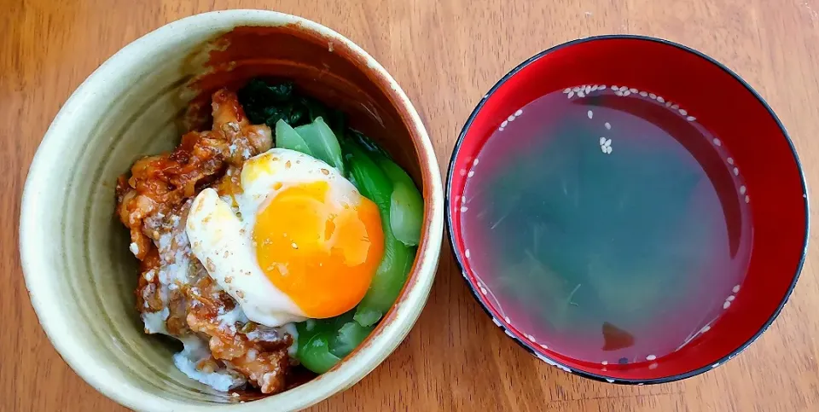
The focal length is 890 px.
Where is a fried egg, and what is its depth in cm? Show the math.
Pixel: (288, 239)
Edge pixels: (188, 217), (380, 259)
Apparent size = sqrt((380 - 188)^2 + (259 - 217)^2) = 197 px
Real size ≈ 6.7 cm
Distance = focal length * real size / apparent size = 890 * 6.7 / 197 = 30.3 cm
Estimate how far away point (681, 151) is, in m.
0.37
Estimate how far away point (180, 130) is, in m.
0.33
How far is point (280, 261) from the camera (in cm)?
30.2
